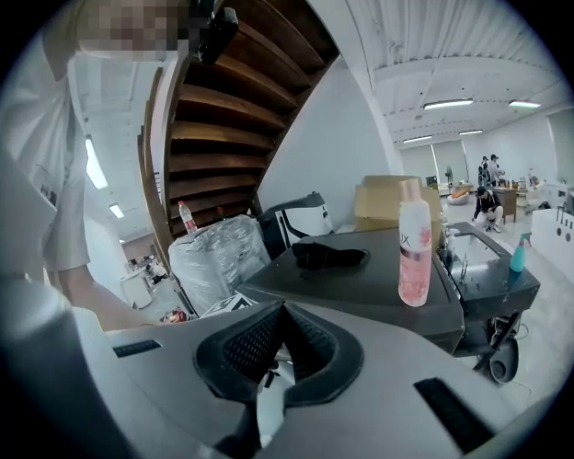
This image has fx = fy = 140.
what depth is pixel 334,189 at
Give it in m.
About 1.454 m from the camera.
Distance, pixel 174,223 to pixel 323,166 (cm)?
My estimate is 175.2 cm.
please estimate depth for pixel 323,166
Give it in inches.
I'd estimate 55.8 in.
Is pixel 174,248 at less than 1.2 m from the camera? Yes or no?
yes
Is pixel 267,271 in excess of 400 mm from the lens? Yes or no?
yes
